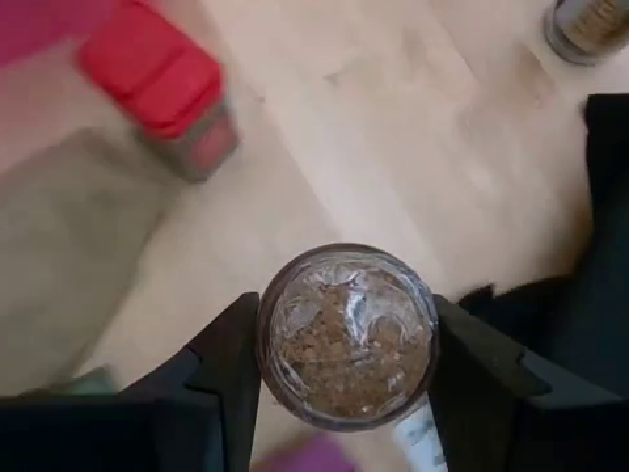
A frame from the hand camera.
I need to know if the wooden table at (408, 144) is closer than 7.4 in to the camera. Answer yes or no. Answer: No
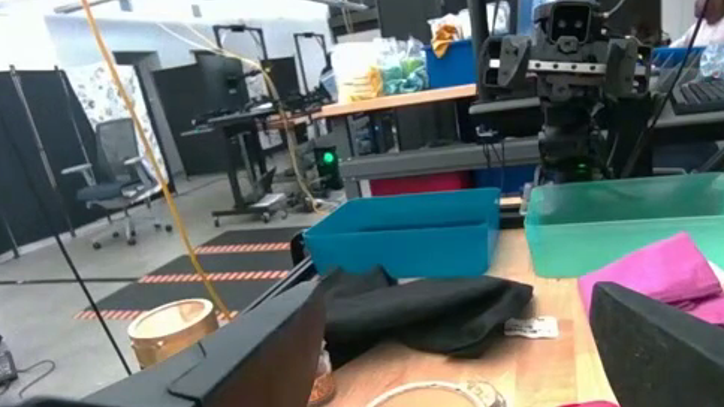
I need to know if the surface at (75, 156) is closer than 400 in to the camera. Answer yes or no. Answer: Yes
